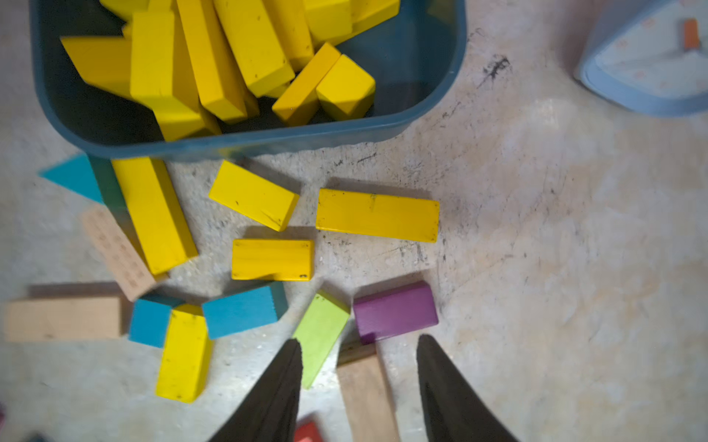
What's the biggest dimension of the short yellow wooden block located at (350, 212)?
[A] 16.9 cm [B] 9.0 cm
[B] 9.0 cm
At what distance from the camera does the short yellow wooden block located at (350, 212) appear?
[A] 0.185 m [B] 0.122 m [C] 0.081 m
[A] 0.185 m
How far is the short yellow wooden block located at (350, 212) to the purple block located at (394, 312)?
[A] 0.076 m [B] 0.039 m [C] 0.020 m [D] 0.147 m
[A] 0.076 m
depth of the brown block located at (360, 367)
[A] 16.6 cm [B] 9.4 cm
[A] 16.6 cm
